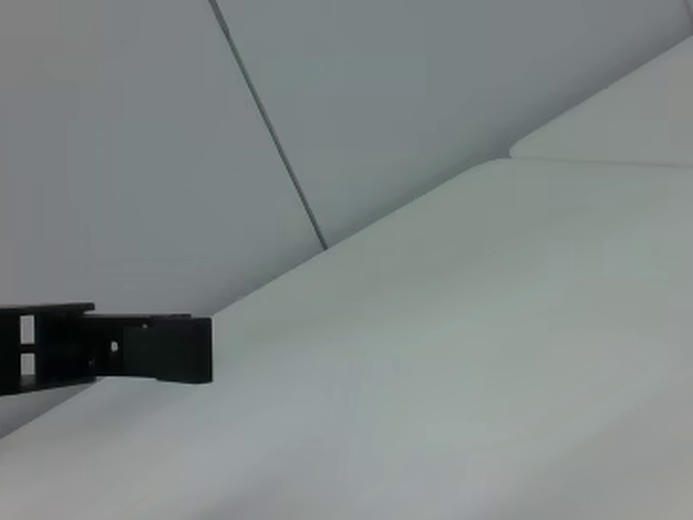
[request] How far is the surface at (629, 269) located from the surface at (67, 241)?
[reply] about 43.3cm
[request] How far is the surface at (606, 25) located from the surface at (209, 513)?
[reply] about 61.8cm
[request] How far is the surface at (540, 362) located from the surface at (105, 511)?
[reply] about 25.1cm
[request] Answer this for the image: the surface at (629, 269) closer to the camera than the surface at (606, 25)?
[reply] yes
